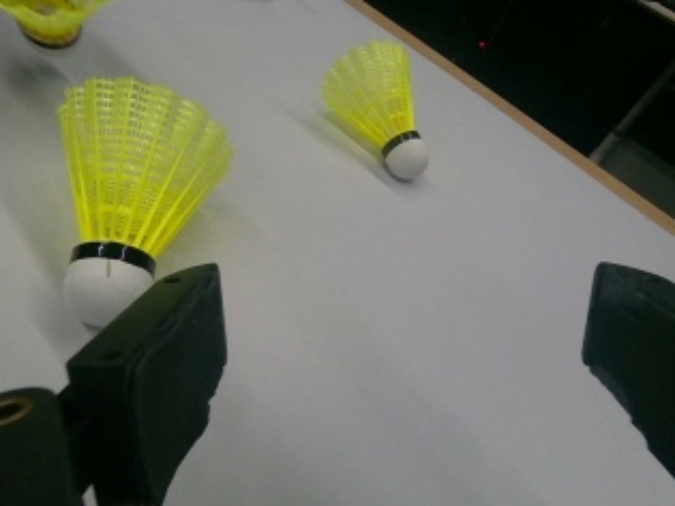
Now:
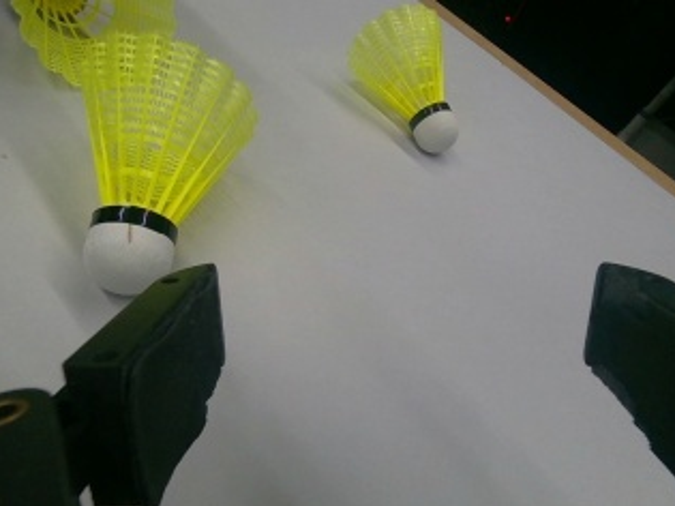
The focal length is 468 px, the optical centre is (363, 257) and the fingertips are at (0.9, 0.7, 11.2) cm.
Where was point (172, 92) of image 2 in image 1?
[148, 133]
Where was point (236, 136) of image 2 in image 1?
[211, 171]
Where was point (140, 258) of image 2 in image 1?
[118, 291]
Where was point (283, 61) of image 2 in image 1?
[259, 96]
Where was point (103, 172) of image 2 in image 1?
[83, 210]
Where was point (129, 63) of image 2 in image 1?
[107, 106]
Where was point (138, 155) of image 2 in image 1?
[117, 192]
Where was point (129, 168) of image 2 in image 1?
[108, 205]
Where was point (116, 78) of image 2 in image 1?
[94, 121]
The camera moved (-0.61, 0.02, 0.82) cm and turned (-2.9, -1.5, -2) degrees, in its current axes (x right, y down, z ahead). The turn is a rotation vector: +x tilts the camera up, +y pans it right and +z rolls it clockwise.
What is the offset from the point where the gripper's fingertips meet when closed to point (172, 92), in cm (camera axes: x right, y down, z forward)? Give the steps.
Same point in image 1: (148, 133)
Lens distortion: small, but there's too little parallax to triangulate reliably
Depth by eye ≈ 15.6 cm
Right of the camera = (x − centre x) × depth ÷ focal length = (172 − 363) × 15.6 ÷ 468 = -6.4 cm
Down from the camera = (y − centre y) × depth ÷ focal length = (92 − 257) × 15.6 ÷ 468 = -5.5 cm
Offset = (right, down, depth) − fingertips = (-6.4, -5.5, 15.6) − (0.9, 0.7, 11.2) = (-7.3, -6.2, 4.4) cm
Between the fingers? no
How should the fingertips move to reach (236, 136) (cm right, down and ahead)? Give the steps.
Same point in image 1: (211, 171)
Lens distortion: small
With the camera's turn undone = (211, 171) rotated by (2.9, 1.5, 2) degrees = (226, 142)
Shift in x = 226 − 236 = -10 px
Pixels from centre = 226 − 363 = -137 px
Depth = (focal length × move right − pixels from centre × move ahead) ÷ shift = (468 × (-0.61) − (-137) × 0.82) ÷ (-10) = (-285.48 − (-112.34)) ÷ (-10) = -173.14 ÷ (-10) = 17.3 cm
Right of the camera = (x − centre x) × depth ÷ focal length = (236 − 363) × 17.3 ÷ 468 = -4.7 cm
Down from the camera = (y − centre y) × depth ÷ focal length = (136 − 257) × 17.3 ÷ 468 = -4.5 cm
Offset = (right, down, depth) − fingertips = (-4.7, -4.5, 17.3) − (0.9, 0.7, 11.2) = (-5.6, -5.2, 6.1) cm
Between the fingers? no
